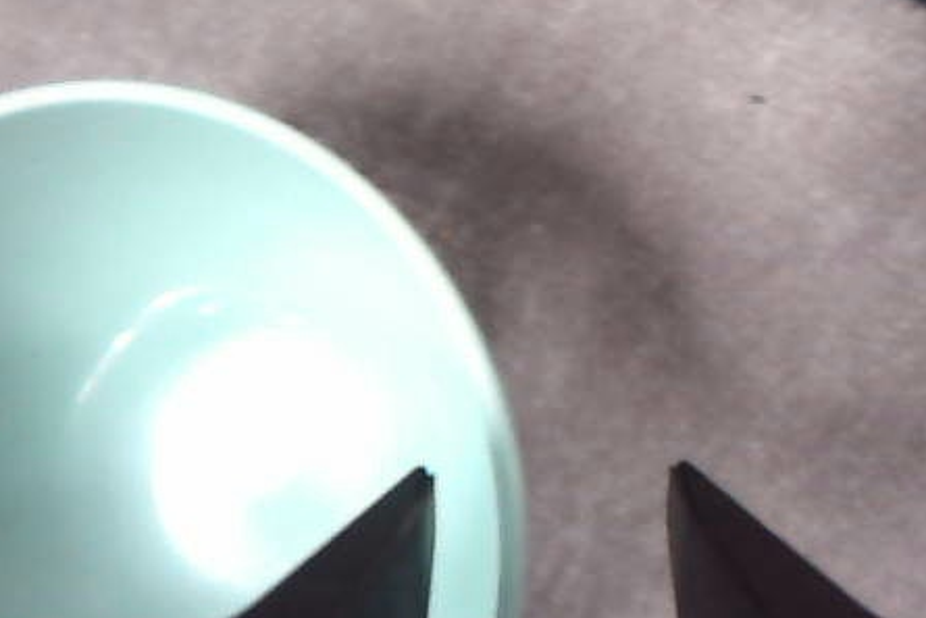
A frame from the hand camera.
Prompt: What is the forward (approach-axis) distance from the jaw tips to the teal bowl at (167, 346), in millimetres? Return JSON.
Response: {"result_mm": 51}

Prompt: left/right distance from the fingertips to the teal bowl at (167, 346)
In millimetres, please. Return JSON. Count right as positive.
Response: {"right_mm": -70}

